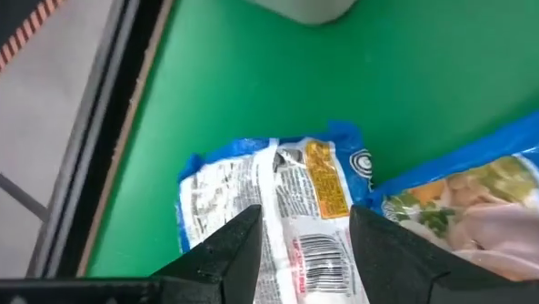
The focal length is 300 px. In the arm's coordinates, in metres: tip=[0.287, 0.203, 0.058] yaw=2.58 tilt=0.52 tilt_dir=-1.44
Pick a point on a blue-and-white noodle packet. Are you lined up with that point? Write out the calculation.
Blue-and-white noodle packet: pixel (294, 200)
Where the gripper would land: (325, 208)
Gap right in the picture ≈ -0.015 m
Gap up in the picture ≈ 0.003 m
Picture right, in the arm's axes = (cos(yaw), sin(yaw)) = (cos(2.58), sin(2.58)) = (-0.846, 0.533)
Picture up, in the arm's axes = (-sin(yaw), cos(yaw)) = (-0.533, -0.846)
Move = gap right · picture right + gap up · picture up = -0.015 · (-0.846, 0.533) + 0.003 · (-0.533, -0.846) = (0.011, -0.011) m
New position = tip + move = (0.287, 0.203) + (0.011, -0.011) = (0.298, 0.192) m
Length of the move = √(0.011² + (-0.011)²) = 0.016 m
Lined up (within 0.02 m)? 0.016 < 0.02, so yes
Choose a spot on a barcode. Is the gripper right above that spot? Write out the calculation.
Barcode: pixel (307, 256)
Where the gripper would land: (325, 208)
Gap right in the picture ≈ -0.010 m
Gap up in the picture ≈ -0.024 m
Picture right, in the arm's axes = (cos(yaw), sin(yaw)) = (cos(2.58), sin(2.58)) = (-0.846, 0.533)
Picture up, in the arm's axes = (-sin(yaw), cos(yaw)) = (-0.533, -0.846)
Move = gap right · picture right + gap up · picture up = -0.010 · (-0.846, 0.533) + (-0.024) · (-0.533, -0.846) = (0.021, 0.015) m
New position = tip + move = (0.287, 0.203) + (0.021, 0.015) = (0.308, 0.218) m
Length of the move = √(0.021² + 0.015²) = 0.026 m
Lined up (within 0.02 m)? 0.026 ≥ 0.02, so no
